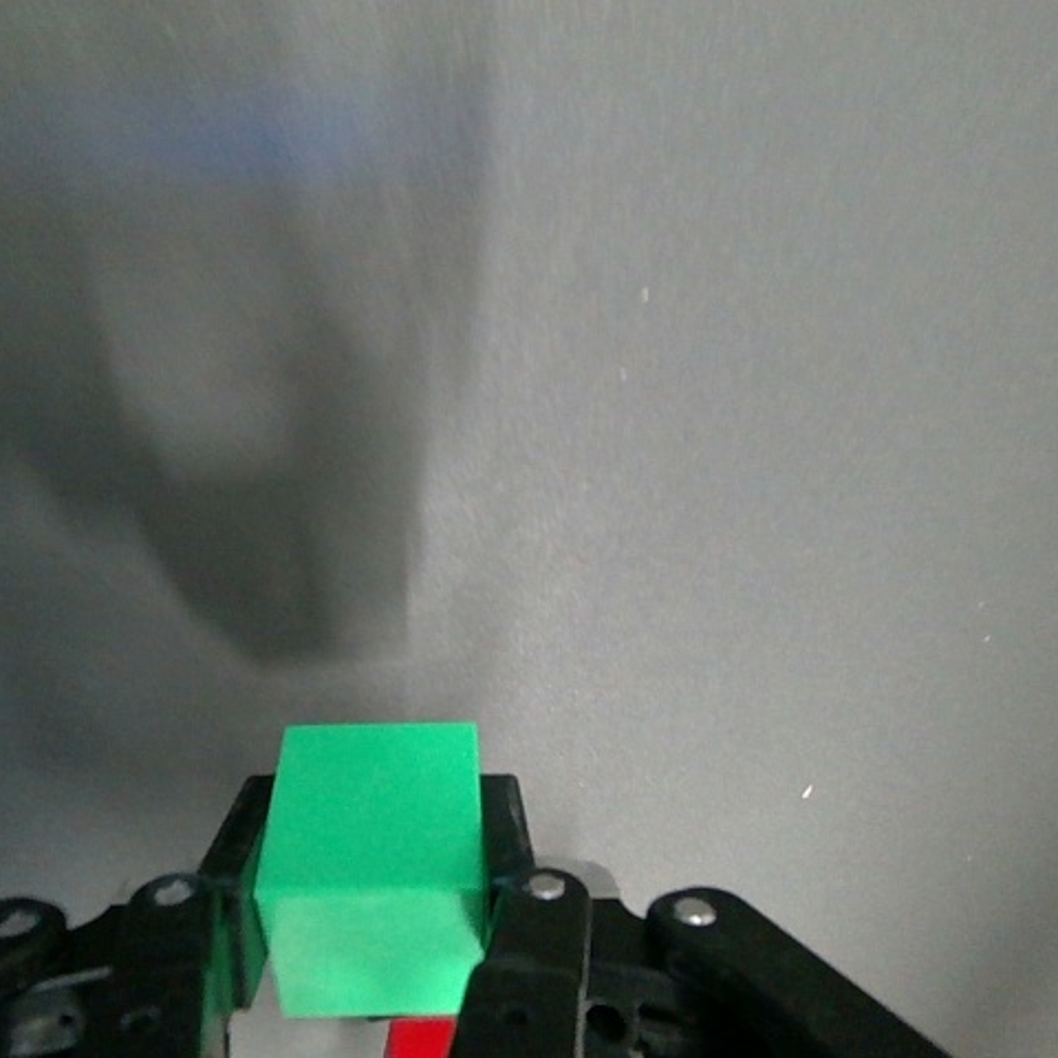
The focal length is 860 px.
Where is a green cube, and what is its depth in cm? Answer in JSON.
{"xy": [369, 891], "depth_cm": 12.1}
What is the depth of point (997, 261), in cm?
17.0
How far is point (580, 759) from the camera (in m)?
0.227
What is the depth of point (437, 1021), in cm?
23.0
